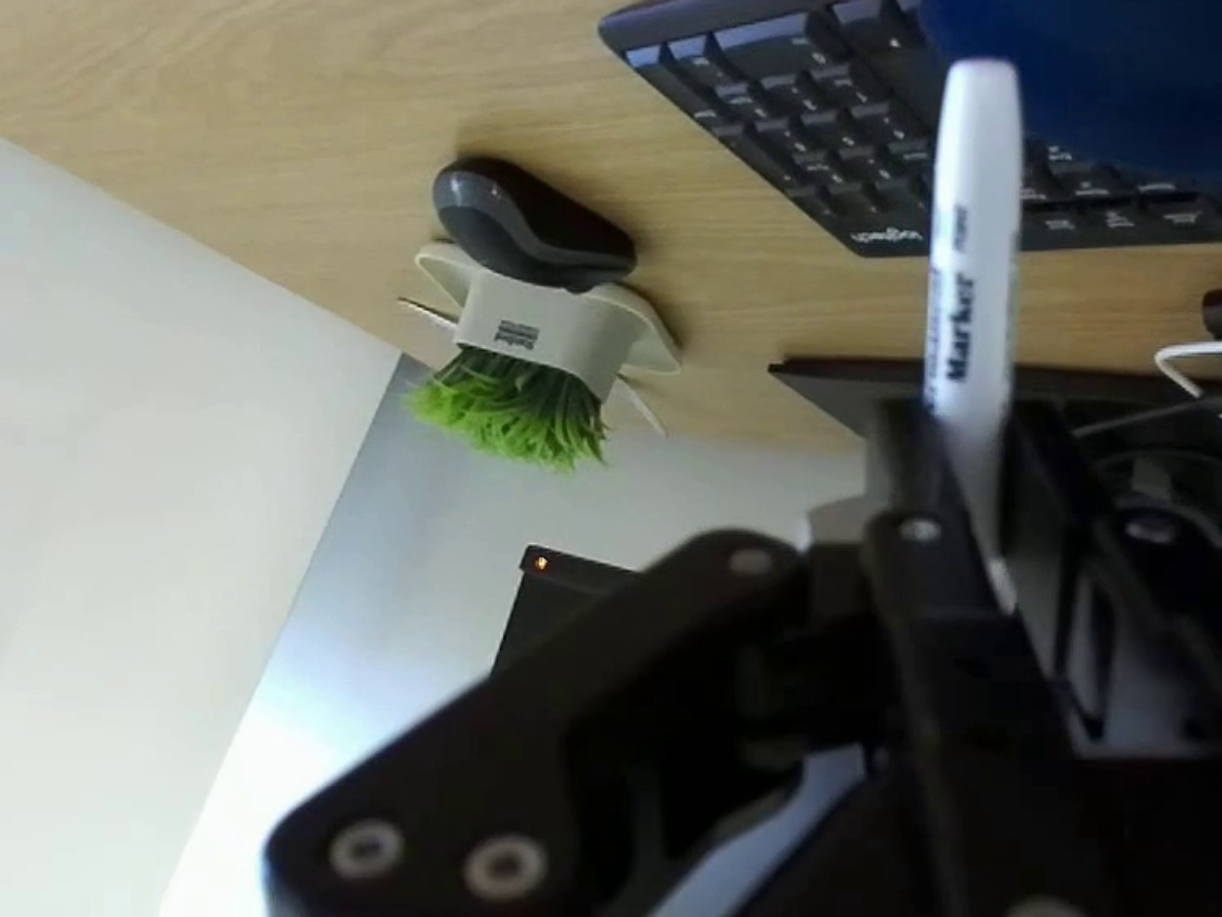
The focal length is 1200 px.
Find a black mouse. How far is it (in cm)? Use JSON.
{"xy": [521, 228], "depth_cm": 52.4}
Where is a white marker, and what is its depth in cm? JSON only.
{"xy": [979, 110], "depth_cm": 15.6}
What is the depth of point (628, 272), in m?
0.574
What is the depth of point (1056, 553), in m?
0.139
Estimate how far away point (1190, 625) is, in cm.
10.3
